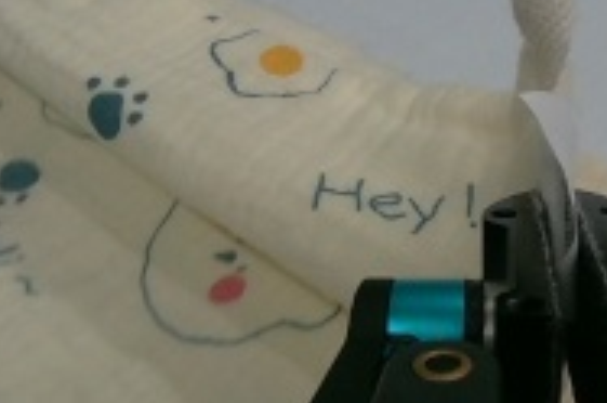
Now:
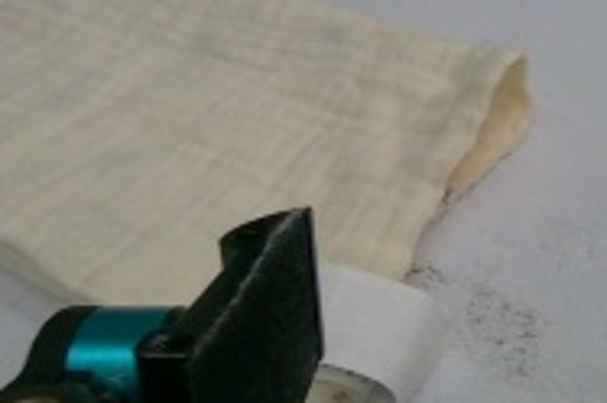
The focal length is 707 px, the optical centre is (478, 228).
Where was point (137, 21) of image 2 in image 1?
out of view
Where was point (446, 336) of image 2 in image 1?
out of view
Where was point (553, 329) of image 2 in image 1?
out of view
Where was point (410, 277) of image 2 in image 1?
out of view
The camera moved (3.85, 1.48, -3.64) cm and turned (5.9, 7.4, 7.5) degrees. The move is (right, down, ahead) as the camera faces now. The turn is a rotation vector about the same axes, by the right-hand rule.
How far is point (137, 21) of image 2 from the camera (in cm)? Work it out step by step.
Match in image 1: out of view, so can't triangulate
Estimated depth: about 29.3 cm
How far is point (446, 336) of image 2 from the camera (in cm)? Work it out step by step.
Match in image 1: out of view, so can't triangulate
Estimated depth: about 18.5 cm
